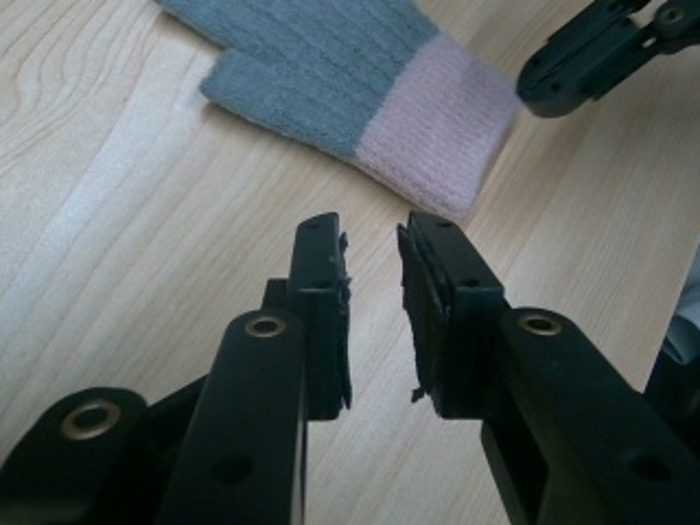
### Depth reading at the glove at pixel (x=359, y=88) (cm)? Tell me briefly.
Looking through the camera, the glove at pixel (x=359, y=88) is about 20.5 centimeters away.

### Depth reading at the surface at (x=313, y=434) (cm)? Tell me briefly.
Looking through the camera, the surface at (x=313, y=434) is about 17.1 centimeters away.

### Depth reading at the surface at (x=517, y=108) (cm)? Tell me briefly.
Looking through the camera, the surface at (x=517, y=108) is about 22.6 centimeters away.

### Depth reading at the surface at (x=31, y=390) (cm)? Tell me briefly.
Looking through the camera, the surface at (x=31, y=390) is about 15.0 centimeters away.

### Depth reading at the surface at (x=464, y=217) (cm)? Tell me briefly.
Looking through the camera, the surface at (x=464, y=217) is about 21.2 centimeters away.

